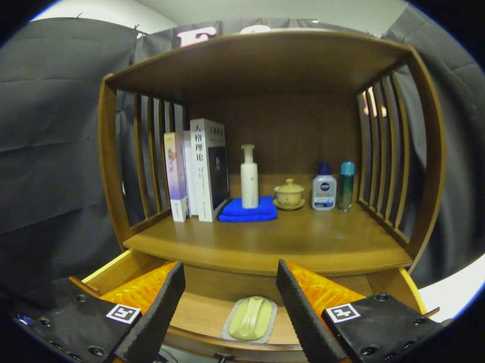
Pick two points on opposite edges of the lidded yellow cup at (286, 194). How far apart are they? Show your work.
Real size ≈ 8.2 cm
Opposite edges: (274, 195), (305, 193)
Size in the image = √((305 − 274)² + (195 − 193)²) = 31 px
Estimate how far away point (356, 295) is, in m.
0.08
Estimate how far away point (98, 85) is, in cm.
72.9
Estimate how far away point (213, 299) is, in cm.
30.7
